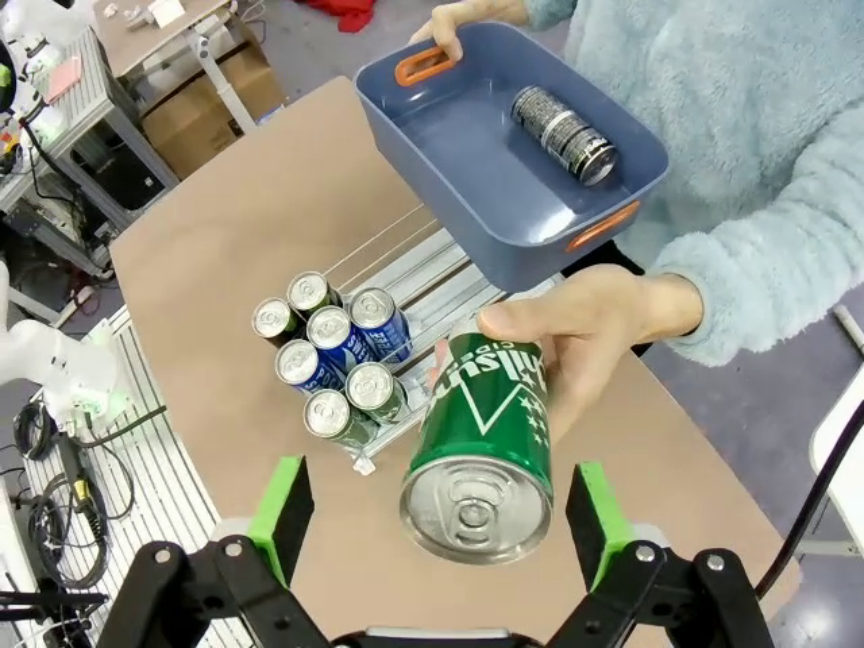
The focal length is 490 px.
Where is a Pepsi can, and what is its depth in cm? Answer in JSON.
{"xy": [331, 331], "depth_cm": 53.3}
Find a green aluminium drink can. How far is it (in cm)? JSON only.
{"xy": [475, 505], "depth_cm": 15.8}
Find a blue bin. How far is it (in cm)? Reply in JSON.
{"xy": [510, 205], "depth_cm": 47.2}
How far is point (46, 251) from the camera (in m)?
1.887
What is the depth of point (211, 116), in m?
1.714
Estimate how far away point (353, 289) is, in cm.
71.2
